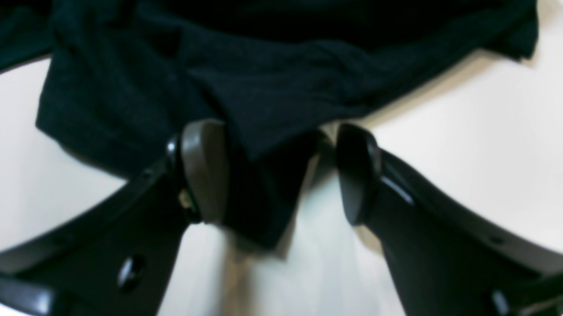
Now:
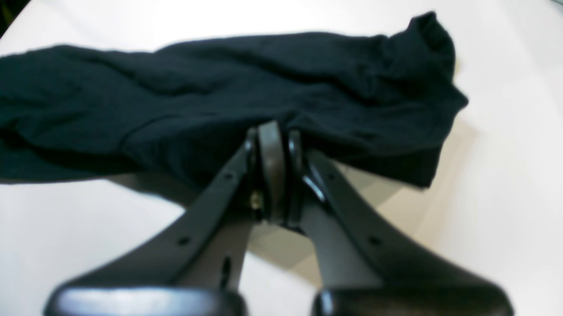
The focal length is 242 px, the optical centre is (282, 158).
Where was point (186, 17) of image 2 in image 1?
out of view
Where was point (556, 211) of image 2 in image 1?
out of view
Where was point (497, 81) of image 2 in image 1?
out of view
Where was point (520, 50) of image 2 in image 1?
out of view
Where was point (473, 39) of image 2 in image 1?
out of view
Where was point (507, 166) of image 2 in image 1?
out of view
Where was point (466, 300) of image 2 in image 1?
on the gripper
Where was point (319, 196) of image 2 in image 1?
on the gripper
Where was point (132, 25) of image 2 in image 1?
out of view
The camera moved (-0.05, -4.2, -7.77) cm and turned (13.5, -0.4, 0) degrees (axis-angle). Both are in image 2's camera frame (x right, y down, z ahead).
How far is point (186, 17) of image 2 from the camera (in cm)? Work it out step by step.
Same point in image 1: out of view, so can't triangulate
Depth ≈ 35.9 cm
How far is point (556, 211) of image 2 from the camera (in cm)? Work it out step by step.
Same point in image 1: out of view, so can't triangulate
Depth ≈ 18.4 cm
